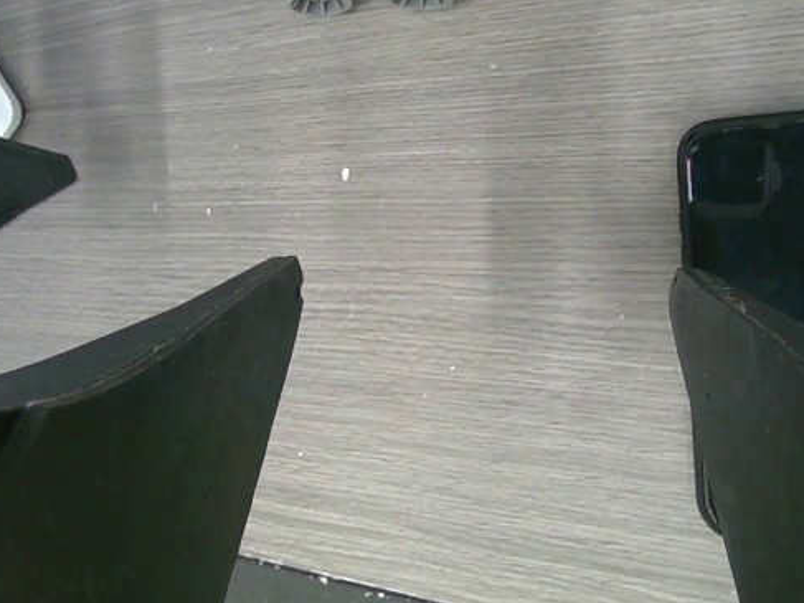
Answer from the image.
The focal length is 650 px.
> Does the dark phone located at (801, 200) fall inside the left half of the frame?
no
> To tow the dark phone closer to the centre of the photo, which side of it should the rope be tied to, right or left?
left
